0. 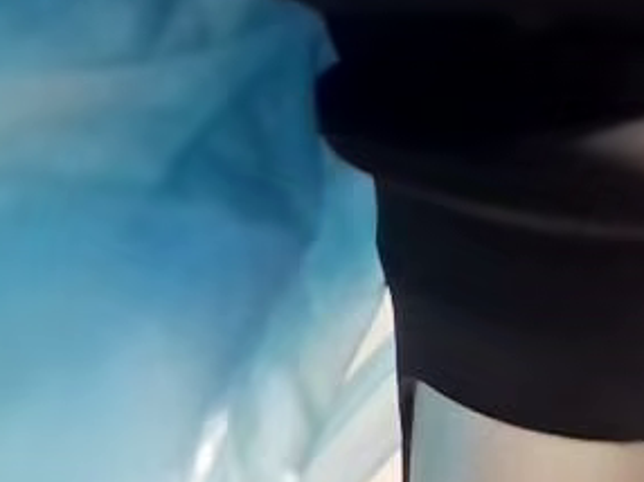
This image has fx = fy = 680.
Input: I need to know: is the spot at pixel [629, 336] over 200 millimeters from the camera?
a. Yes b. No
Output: b.
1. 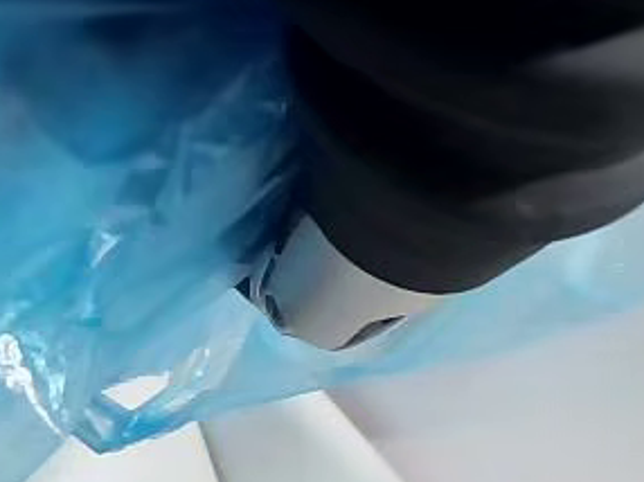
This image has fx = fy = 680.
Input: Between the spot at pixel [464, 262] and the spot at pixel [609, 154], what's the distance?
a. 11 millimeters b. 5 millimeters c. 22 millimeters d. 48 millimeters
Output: c.
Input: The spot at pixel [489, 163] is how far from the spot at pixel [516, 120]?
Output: 11 millimeters.
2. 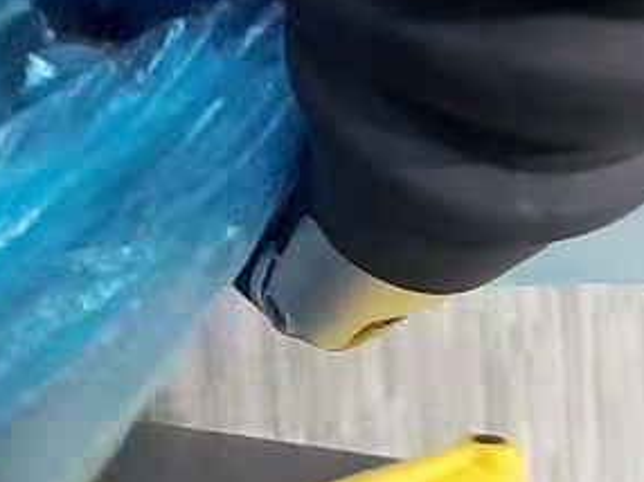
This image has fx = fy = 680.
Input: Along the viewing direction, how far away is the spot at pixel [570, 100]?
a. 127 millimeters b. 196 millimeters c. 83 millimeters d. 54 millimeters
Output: d.
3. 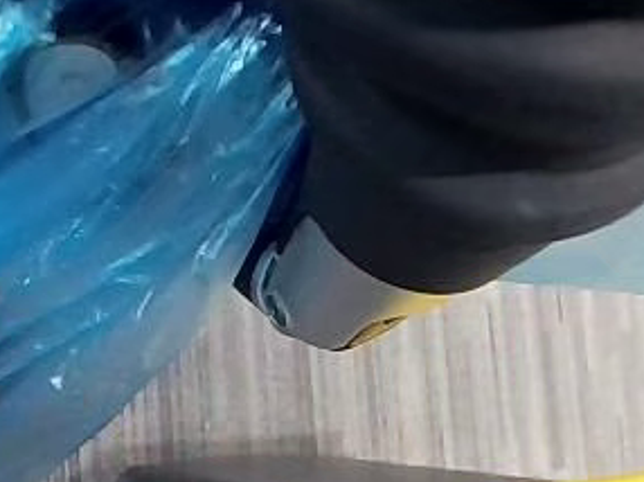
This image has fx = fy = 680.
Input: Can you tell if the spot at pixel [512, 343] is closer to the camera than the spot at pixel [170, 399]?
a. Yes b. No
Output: b.
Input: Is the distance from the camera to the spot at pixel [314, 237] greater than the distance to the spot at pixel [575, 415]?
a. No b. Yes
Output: a.
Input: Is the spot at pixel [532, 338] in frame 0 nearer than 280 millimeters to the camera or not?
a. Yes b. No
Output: a.
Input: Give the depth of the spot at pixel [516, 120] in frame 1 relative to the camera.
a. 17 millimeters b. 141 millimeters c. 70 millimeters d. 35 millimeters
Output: c.
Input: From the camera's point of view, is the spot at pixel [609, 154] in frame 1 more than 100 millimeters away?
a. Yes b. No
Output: b.
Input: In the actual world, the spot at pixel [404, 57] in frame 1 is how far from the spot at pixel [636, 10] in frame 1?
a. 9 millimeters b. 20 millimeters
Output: b.
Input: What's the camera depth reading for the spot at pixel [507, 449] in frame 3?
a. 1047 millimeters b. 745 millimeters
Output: a.
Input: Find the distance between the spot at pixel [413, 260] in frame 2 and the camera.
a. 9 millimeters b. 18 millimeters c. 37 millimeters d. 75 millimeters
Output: d.
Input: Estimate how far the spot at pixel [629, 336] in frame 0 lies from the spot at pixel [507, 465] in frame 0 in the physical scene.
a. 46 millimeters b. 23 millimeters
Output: a.
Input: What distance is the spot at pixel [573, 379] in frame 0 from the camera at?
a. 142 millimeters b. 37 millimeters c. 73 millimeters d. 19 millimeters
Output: a.
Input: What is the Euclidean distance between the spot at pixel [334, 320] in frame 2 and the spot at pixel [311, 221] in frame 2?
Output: 16 millimeters.
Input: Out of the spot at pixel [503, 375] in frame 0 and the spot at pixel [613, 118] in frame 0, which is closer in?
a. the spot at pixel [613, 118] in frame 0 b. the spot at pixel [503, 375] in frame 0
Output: a.
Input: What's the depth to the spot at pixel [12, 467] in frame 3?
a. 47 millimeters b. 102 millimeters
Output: b.
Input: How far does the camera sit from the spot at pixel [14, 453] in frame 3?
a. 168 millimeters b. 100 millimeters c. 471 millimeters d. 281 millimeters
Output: b.
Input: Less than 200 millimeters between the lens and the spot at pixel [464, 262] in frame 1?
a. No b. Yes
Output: b.
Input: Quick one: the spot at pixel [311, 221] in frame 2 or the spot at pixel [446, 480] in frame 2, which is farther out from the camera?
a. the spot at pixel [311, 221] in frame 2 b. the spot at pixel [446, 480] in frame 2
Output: b.
